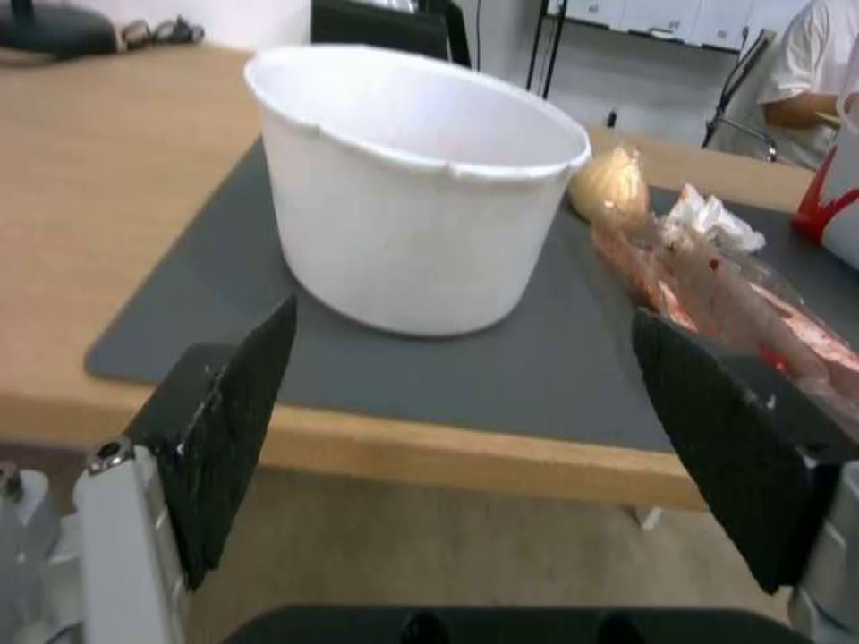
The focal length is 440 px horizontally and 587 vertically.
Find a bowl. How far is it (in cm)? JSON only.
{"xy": [412, 223], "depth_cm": 23.6}
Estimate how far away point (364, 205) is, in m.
0.23
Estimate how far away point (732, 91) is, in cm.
189.9
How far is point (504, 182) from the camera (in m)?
0.23
